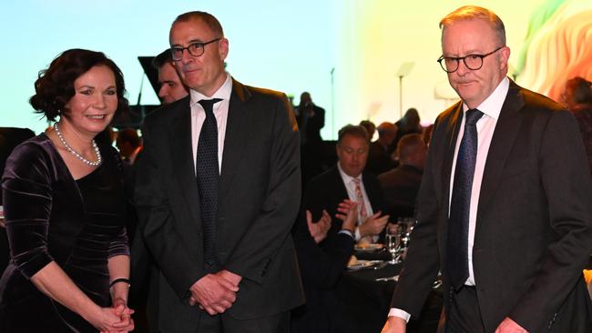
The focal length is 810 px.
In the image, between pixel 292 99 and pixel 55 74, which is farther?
pixel 292 99

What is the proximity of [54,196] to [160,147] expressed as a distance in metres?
0.56

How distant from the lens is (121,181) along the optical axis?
2783mm

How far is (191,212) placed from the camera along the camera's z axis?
2.85 m

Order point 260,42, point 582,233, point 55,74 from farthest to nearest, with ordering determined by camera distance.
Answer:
point 260,42 > point 55,74 > point 582,233

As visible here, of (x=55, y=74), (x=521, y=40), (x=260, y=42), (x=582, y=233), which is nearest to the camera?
(x=582, y=233)

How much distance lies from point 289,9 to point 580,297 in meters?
7.73

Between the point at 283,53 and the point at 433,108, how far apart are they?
2807 millimetres

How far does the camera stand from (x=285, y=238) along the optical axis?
290cm

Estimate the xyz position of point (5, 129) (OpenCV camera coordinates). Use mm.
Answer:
(-1082, -138, 3018)

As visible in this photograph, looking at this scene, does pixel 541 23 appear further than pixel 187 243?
Yes

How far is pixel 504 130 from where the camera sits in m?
2.23

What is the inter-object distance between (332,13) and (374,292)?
6.81 m

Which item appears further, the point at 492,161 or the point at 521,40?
the point at 521,40

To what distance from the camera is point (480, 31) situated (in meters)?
2.25

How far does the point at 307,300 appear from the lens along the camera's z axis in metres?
3.78

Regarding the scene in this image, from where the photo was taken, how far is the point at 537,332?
2.12m

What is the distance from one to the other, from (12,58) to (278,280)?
5.99 meters

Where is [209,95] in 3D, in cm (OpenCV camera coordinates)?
(-32, -26, 295)

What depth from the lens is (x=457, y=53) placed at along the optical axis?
2.26 m

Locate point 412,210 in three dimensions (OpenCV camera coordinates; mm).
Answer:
(850, 323, 5922)

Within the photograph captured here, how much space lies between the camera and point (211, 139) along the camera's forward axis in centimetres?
288

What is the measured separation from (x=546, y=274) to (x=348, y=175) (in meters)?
3.29
